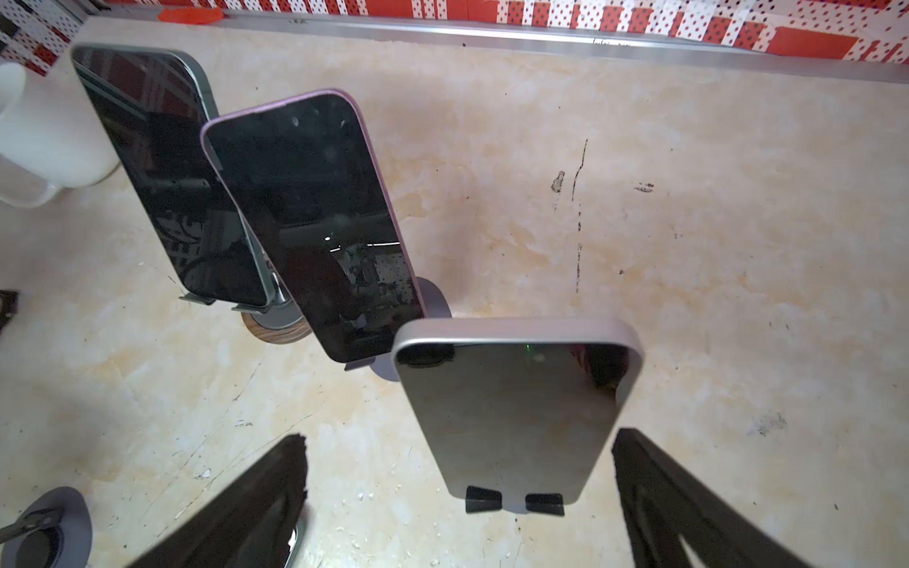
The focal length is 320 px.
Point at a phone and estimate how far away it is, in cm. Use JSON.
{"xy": [289, 152], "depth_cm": 14.8}
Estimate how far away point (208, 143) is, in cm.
14.2
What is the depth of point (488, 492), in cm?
17.5
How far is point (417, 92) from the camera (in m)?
0.360
